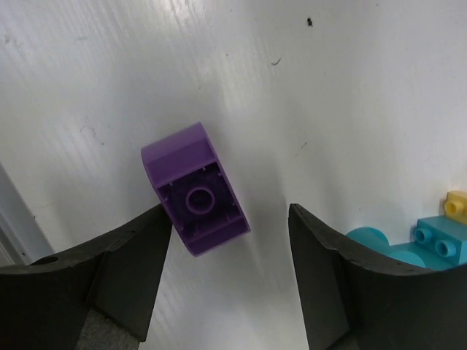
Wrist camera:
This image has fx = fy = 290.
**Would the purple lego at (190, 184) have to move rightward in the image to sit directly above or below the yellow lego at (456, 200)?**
Yes

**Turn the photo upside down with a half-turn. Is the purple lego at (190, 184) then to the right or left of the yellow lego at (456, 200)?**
Right

